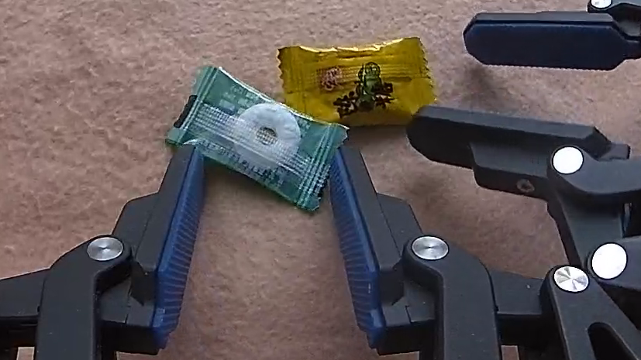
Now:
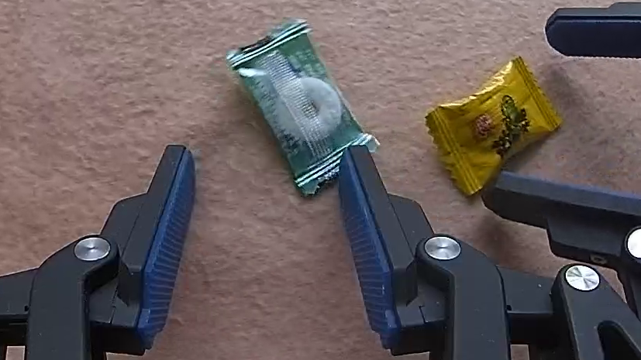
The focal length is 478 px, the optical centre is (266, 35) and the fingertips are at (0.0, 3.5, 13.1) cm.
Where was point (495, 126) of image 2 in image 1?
[345, 84]
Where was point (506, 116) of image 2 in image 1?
[361, 80]
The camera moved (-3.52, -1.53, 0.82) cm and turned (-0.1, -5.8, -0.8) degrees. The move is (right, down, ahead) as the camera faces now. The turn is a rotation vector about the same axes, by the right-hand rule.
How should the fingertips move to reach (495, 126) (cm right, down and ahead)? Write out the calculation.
In image 1: (345, 84)
Lens distortion: too large to triangulate
Depth by eye: about 12.6 cm
Right of the camera: about 6.7 cm
Down from the camera: about 2.6 cm
Offset = (right, down, depth) - fingertips = (6.7, 2.6, 12.6) - (0.0, 3.5, 13.1) = (6.7, -0.9, -0.5) cm
If I closed now, would that point be between the fingertips? no
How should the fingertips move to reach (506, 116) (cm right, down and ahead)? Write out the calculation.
In image 1: (361, 80)
Lens distortion: too large to triangulate
Depth by eye: about 12.7 cm
Right of the camera: about 7.1 cm
Down from the camera: about 2.4 cm
Offset = (right, down, depth) - fingertips = (7.1, 2.4, 12.7) - (0.0, 3.5, 13.1) = (7.1, -1.1, -0.4) cm
If I closed now, would that point be between the fingertips? no
